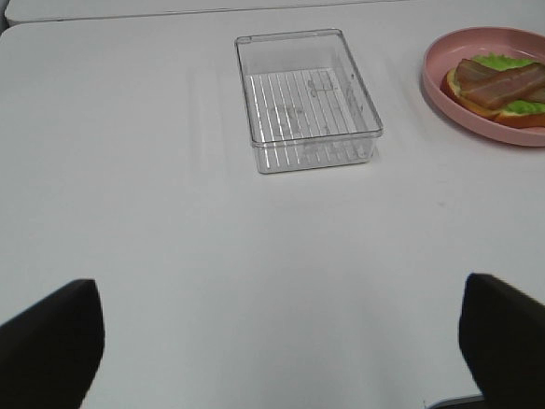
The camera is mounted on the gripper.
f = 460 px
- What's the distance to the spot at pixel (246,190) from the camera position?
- 0.47 m.
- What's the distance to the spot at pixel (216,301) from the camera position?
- 0.39 m.
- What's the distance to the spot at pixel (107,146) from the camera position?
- 0.51 m.
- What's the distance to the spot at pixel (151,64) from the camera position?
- 0.60 m.
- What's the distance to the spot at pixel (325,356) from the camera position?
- 0.36 m.
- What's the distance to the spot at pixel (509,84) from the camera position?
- 0.51 m.
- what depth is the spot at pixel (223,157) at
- 0.50 m.
